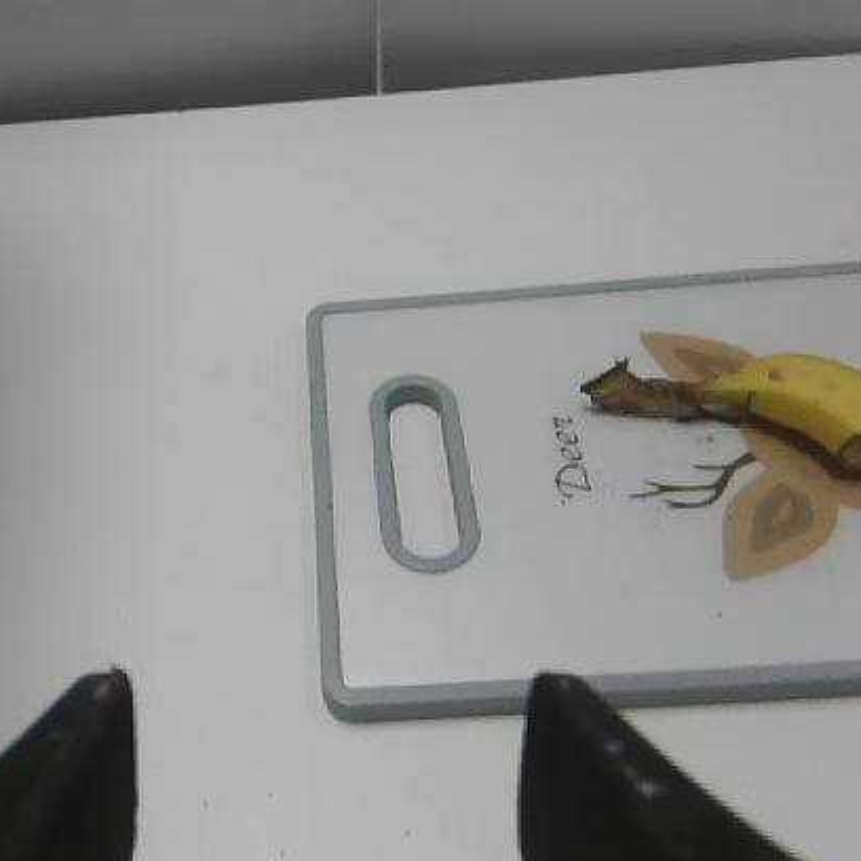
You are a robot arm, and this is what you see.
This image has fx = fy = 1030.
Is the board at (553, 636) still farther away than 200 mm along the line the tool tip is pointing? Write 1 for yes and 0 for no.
1
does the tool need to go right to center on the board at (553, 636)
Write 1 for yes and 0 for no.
1
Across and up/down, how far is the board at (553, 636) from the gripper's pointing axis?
right 89 mm, then down 120 mm
